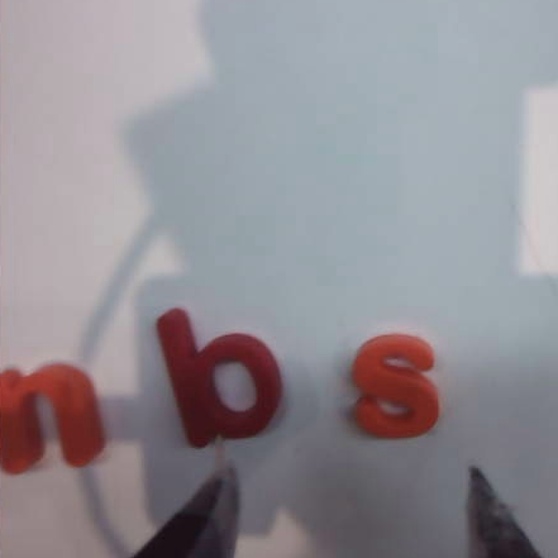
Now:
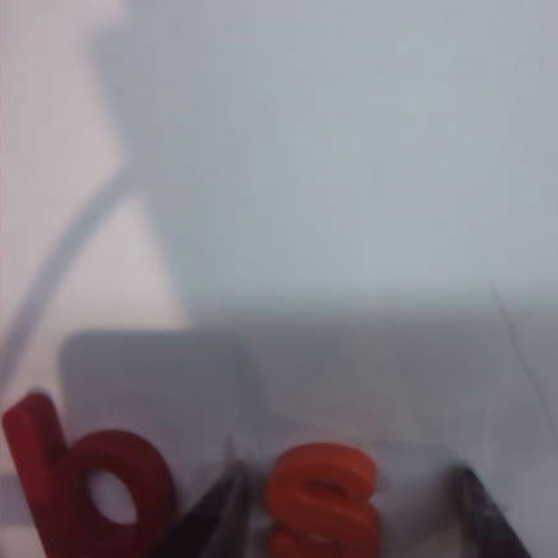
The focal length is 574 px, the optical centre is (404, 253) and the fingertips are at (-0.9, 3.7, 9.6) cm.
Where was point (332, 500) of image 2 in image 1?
[403, 373]
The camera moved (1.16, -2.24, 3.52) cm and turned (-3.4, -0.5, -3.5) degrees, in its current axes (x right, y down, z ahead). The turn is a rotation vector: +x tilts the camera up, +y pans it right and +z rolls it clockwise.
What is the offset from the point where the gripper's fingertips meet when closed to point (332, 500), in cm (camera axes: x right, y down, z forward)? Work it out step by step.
In image 1: (403, 373)
Lens distortion: small
Corrected for the turn = (403, 373) rotated by (3.4, 0.5, 3.5) degrees = (402, 338)
Shift in y = 338 - 500 = -162 px
Pixels from centre = 338 - 253 = 85 px
Depth = (focal length × move down - pixels from centre × move ahead) / shift = (574 × (-2.24) - 85 × 3.52) / (-162) = (-1285.76 - 299.2) / (-162) = -1584.96 / (-162) = 9.8 cm
Right of the camera = (x - centre x) × depth / focal length = (332 - 404) × 9.8 / 574 = -1.2 cm
Down from the camera = (y - centre y) × depth / focal length = (500 - 253) × 9.8 / 574 = 4.2 cm
Offset = (right, down, depth) - fingertips = (-1.2, 4.2, 9.8) - (-0.9, 3.7, 9.6) = (-0.3, 0.5, 0.2) cm
Would closing now pinch that exact spot? yes
